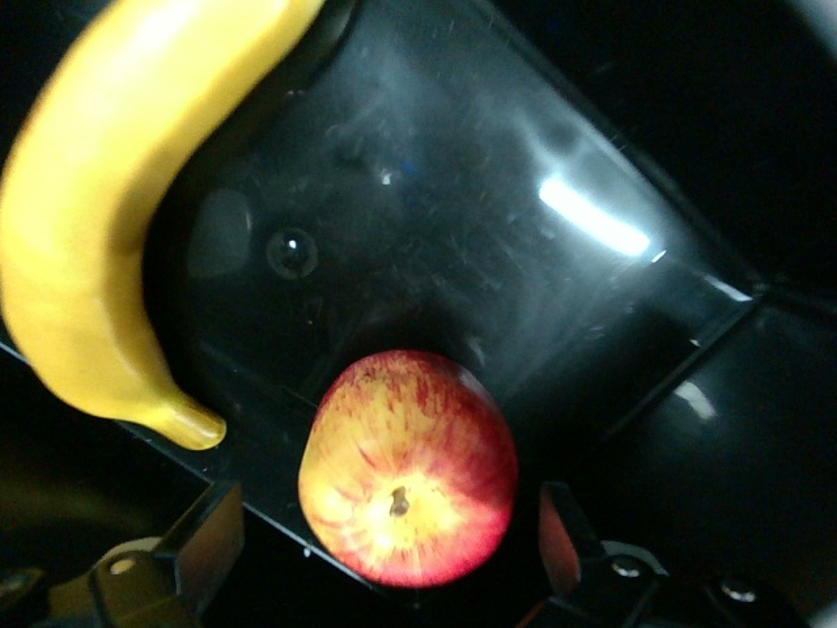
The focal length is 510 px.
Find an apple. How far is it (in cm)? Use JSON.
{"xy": [408, 465], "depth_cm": 14.1}
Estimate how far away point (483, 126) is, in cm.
17.8
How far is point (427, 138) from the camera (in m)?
0.180
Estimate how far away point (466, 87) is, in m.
0.174
